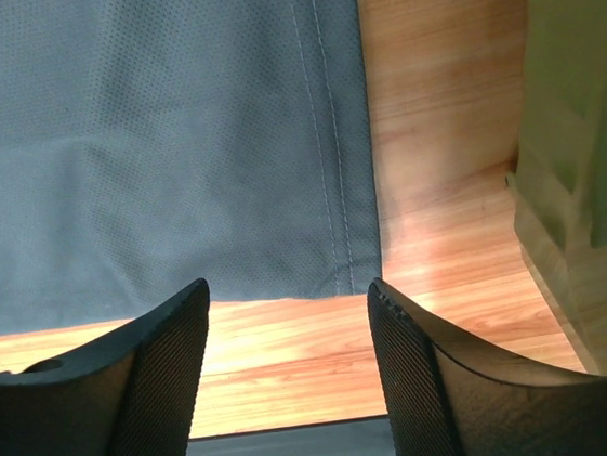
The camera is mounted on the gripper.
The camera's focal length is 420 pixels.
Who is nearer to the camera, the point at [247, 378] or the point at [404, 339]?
The point at [404, 339].
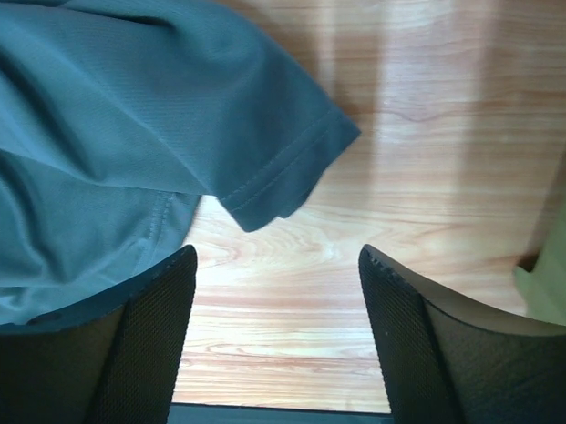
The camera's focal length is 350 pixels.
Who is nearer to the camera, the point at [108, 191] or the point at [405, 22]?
The point at [405, 22].
